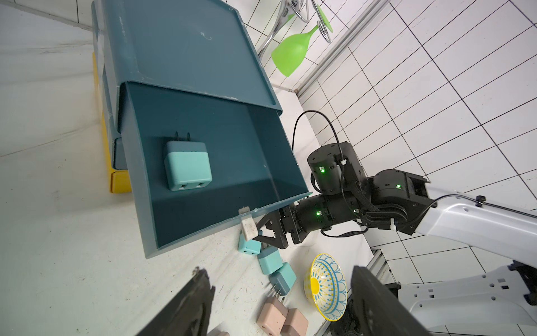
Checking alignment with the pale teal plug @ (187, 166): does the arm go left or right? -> left
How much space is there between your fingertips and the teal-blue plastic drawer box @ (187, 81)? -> about 18.0cm
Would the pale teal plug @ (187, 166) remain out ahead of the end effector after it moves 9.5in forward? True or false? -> false
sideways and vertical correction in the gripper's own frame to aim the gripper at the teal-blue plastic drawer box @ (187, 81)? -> 8.7cm to the left, 7.6cm up
